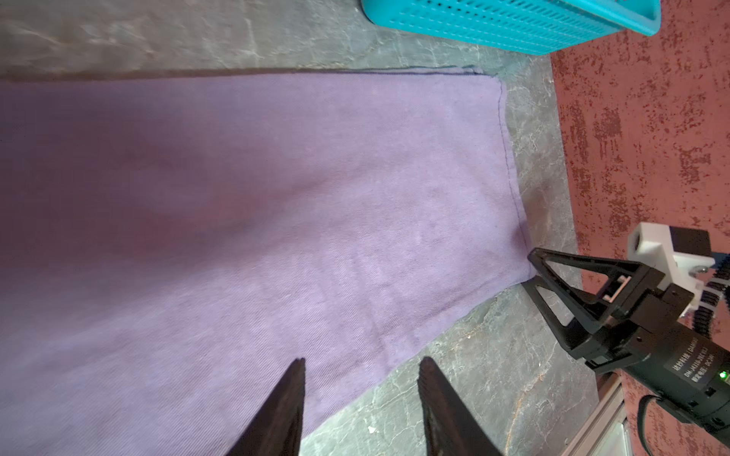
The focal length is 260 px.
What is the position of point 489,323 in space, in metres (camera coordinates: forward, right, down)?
(0.284, 0.141, 0.101)

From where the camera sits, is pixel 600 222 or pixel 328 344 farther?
pixel 600 222

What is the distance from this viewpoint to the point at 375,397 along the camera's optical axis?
0.691ft

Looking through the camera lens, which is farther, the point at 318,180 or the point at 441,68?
the point at 441,68

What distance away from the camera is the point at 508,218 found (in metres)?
0.304

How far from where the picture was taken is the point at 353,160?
0.686ft

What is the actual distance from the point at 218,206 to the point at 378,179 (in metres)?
0.123

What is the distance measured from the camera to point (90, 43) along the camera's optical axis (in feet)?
0.448

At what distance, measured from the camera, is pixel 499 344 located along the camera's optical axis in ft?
0.955

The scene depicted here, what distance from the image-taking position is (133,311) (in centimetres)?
13.9

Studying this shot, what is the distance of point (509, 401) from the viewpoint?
0.295 meters

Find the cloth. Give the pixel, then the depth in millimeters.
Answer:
[276,198], 179 millimeters

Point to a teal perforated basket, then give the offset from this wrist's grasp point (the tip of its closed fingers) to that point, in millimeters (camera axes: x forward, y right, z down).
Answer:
(513,24), offset (142, 140, -226)

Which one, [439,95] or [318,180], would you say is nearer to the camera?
[318,180]

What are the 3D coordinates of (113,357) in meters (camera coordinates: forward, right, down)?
(0.135, -0.131, 0.065)

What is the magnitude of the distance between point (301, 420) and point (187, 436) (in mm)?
113

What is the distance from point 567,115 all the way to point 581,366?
37.3cm

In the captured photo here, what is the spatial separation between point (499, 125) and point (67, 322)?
1.281 feet

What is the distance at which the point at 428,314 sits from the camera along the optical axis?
0.241 m
